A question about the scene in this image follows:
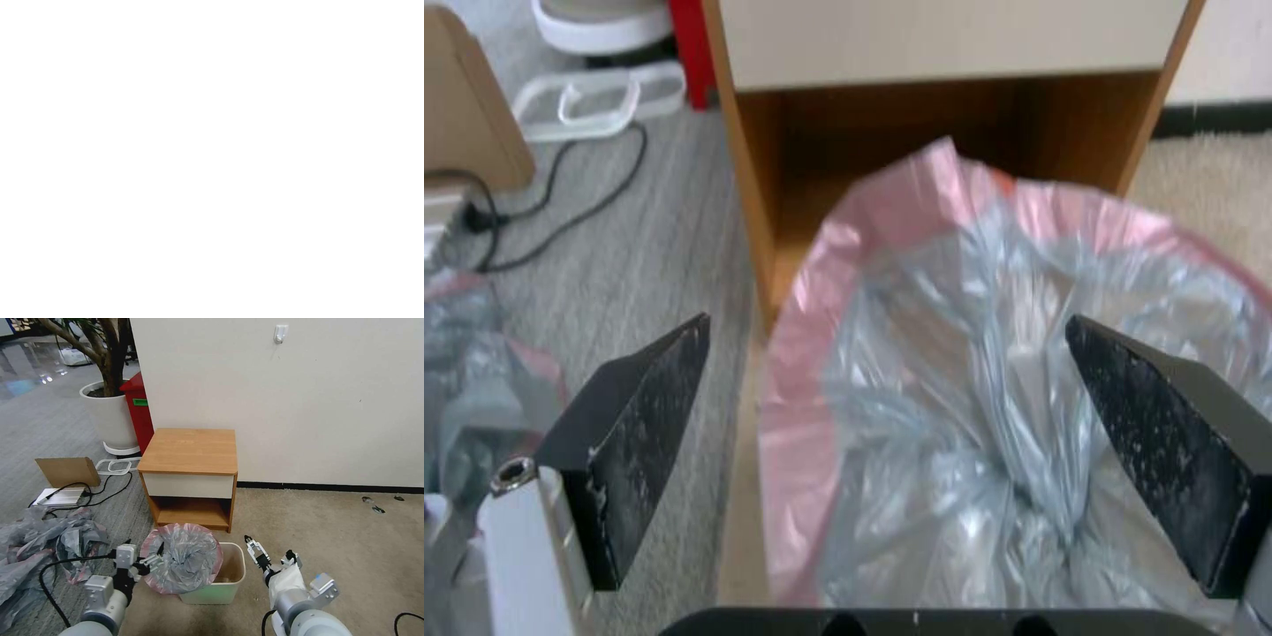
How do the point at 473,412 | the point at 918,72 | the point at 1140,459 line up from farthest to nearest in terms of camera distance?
the point at 473,412
the point at 918,72
the point at 1140,459

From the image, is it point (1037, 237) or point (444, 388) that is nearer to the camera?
point (1037, 237)

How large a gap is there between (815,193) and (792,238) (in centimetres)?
7.8

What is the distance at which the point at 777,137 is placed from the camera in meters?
0.603

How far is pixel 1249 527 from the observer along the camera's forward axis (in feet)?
0.237

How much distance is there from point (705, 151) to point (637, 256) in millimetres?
222

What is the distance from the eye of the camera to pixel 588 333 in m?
0.596

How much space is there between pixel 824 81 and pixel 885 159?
316mm

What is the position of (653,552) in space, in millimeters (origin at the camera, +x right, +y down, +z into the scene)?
(-202, 181, 445)

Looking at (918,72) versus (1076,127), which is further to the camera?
(1076,127)

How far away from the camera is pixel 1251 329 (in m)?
0.201

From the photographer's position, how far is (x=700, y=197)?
74.3 centimetres

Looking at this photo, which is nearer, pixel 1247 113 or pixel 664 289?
pixel 664 289

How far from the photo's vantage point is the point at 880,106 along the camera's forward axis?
0.699 meters

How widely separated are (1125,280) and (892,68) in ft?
0.753

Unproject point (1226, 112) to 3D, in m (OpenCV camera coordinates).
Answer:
(0.689, -0.282, 0.782)

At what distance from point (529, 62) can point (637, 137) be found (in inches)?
17.37

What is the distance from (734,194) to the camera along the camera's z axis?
74.4 cm

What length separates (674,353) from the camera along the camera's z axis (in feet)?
0.344

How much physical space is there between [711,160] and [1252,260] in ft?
2.908

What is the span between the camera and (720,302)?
0.618m

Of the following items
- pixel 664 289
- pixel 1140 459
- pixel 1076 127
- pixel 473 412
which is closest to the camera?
pixel 1140 459

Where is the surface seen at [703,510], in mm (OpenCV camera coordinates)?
(-158, 156, 465)
